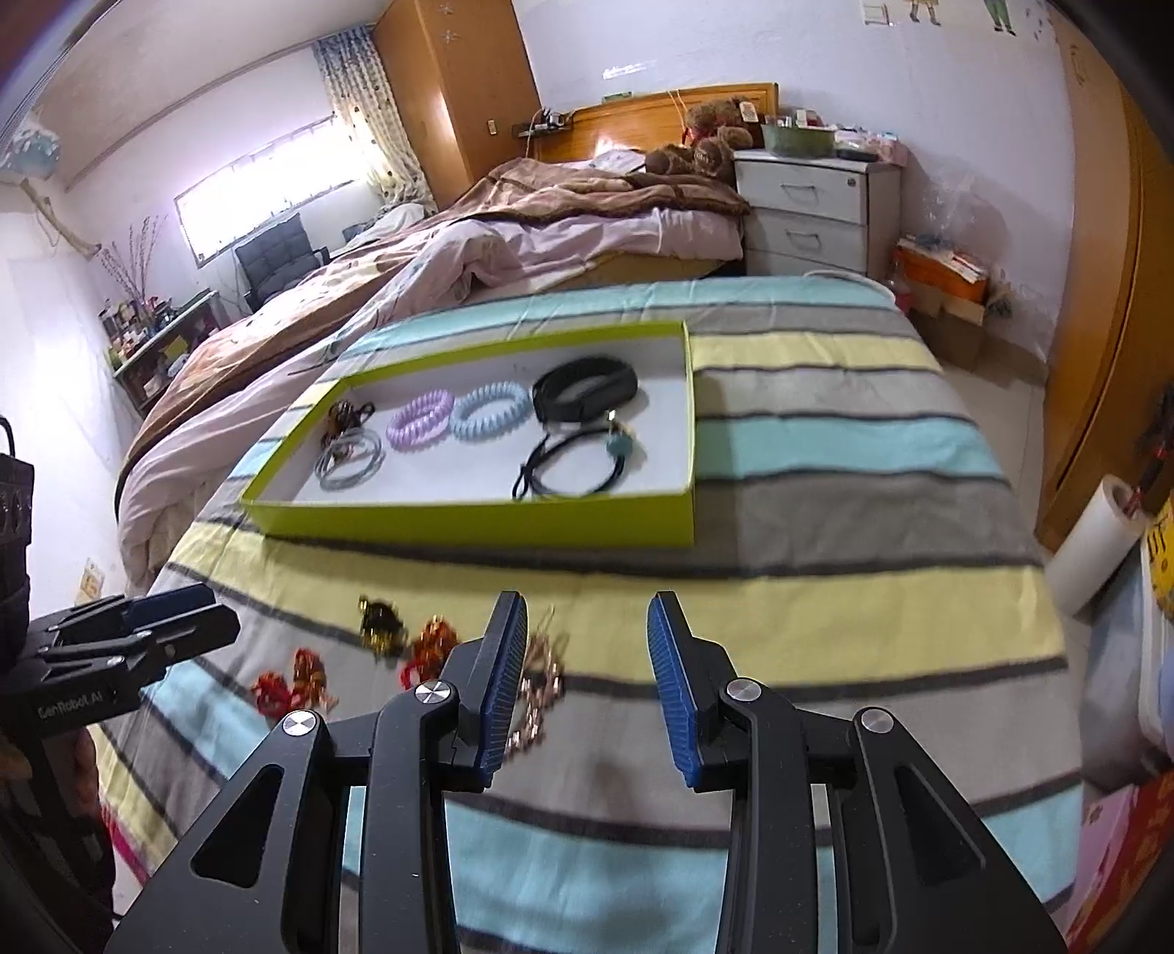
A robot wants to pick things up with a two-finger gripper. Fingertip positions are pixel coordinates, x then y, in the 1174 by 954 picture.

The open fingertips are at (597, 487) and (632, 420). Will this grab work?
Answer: Yes

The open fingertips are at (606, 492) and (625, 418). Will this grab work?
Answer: Yes

